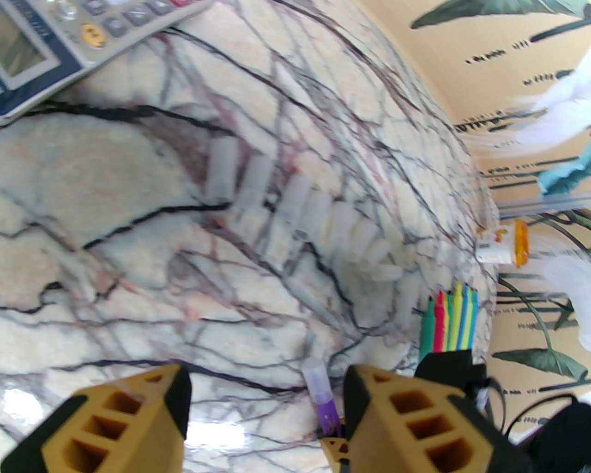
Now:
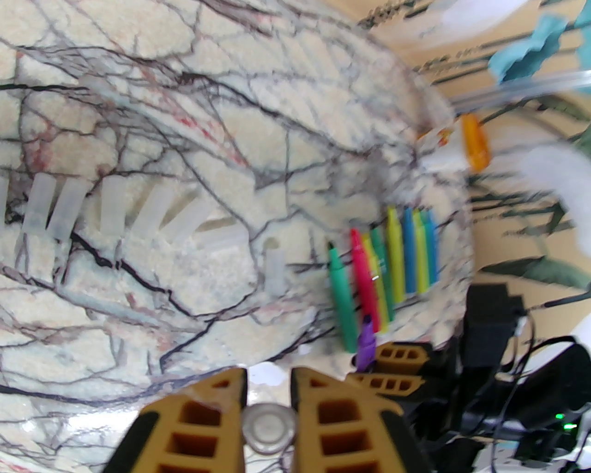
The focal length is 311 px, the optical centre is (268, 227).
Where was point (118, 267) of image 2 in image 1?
[328, 274]
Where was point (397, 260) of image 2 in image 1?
[456, 323]
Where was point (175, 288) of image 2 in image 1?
[354, 302]
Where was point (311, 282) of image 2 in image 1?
[414, 323]
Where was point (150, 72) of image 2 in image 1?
[361, 130]
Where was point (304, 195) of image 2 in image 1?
[422, 257]
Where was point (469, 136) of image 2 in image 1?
[518, 238]
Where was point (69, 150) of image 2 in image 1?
[313, 167]
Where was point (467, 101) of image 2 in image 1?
[511, 208]
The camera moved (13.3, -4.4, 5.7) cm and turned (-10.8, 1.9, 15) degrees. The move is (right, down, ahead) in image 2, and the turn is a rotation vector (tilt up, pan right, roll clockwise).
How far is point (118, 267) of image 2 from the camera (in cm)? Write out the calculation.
Same point in image 1: (328, 274)
Lens distortion: too large to triangulate
Depth ≈ 17.4 cm
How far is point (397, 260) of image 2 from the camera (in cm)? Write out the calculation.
Same point in image 1: (456, 323)
Lens distortion: too large to triangulate
Depth ≈ 34.2 cm
